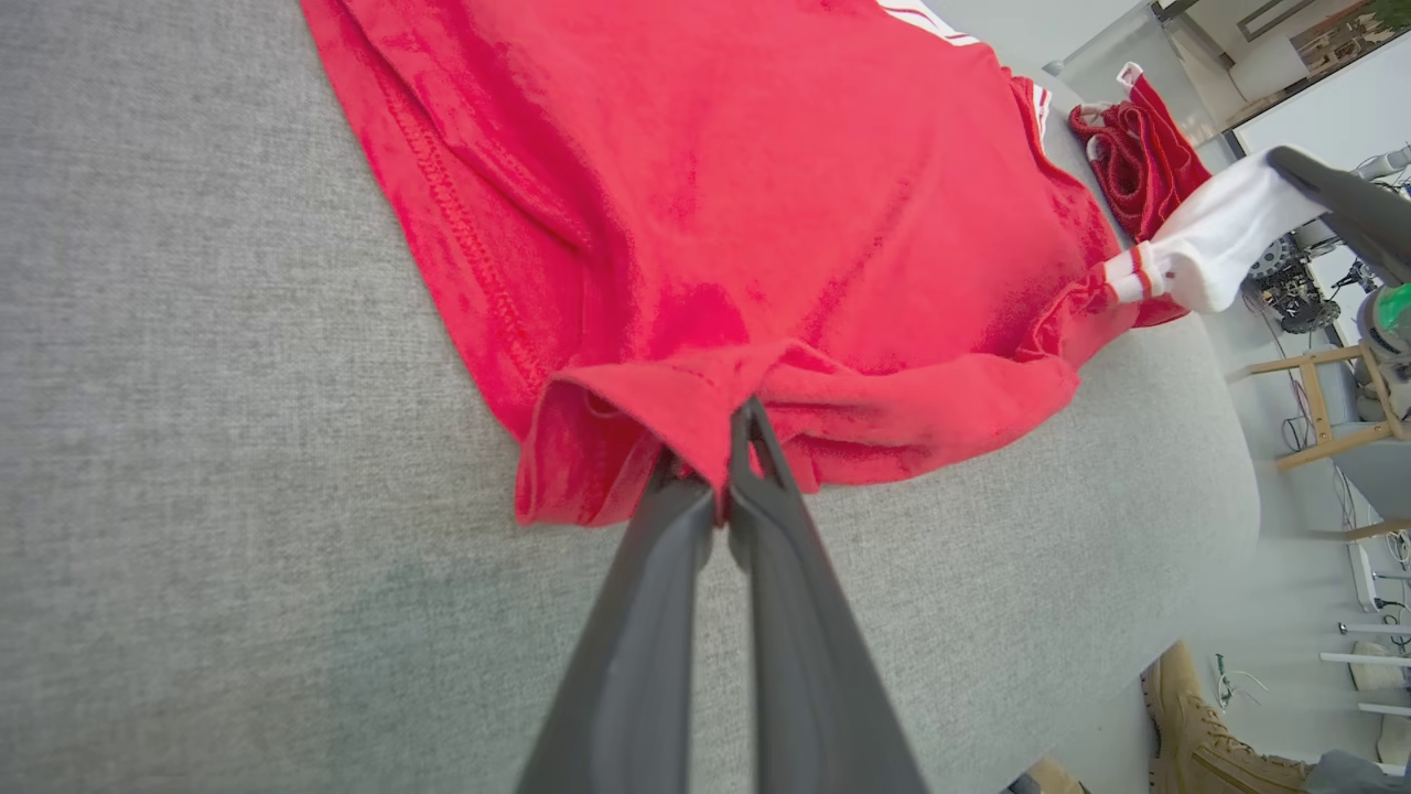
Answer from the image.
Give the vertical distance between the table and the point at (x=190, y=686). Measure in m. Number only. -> 0.000
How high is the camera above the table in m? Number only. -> 0.144
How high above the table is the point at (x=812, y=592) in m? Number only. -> 0.090
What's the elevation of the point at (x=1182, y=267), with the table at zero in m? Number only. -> 0.070
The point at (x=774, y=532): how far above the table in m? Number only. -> 0.083
